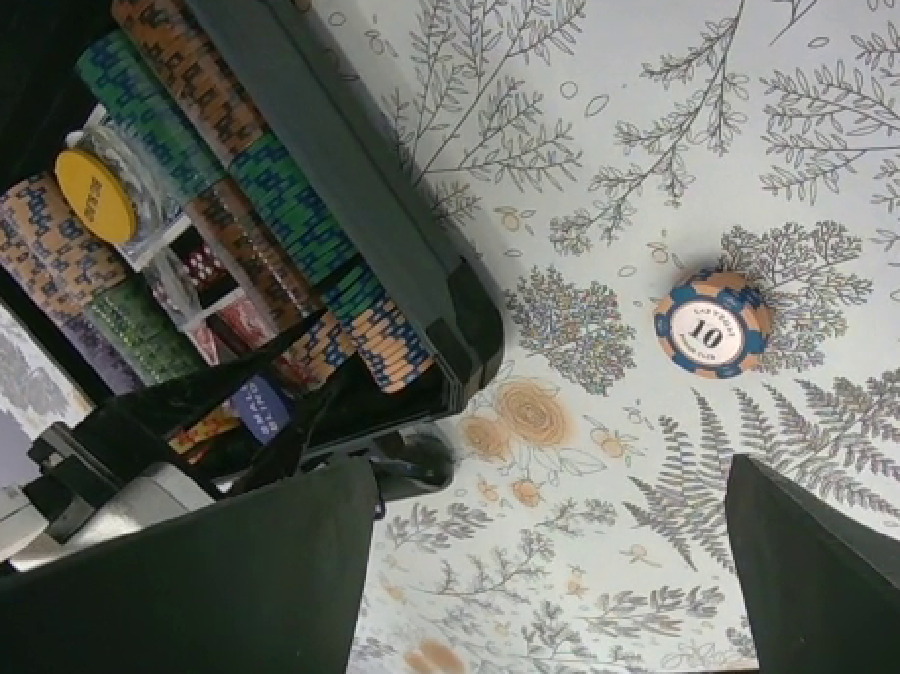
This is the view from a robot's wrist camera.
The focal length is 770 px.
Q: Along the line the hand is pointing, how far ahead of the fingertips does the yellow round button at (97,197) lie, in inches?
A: 9.0 in
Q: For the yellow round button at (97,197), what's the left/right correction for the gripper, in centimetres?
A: Left by 22.1 cm
